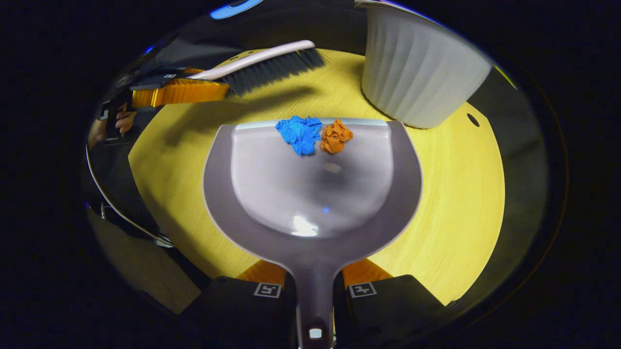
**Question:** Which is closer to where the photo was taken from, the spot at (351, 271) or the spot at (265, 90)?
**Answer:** the spot at (351, 271)

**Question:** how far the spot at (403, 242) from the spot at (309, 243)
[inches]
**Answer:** 3.6 inches

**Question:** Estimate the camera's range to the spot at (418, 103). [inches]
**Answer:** 5.4 inches

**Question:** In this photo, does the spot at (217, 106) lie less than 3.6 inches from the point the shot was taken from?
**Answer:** no

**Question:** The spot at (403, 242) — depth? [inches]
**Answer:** 4.8 inches

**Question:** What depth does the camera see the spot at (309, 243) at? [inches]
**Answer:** 4.8 inches

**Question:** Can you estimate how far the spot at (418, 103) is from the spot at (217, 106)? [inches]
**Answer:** 12.2 inches

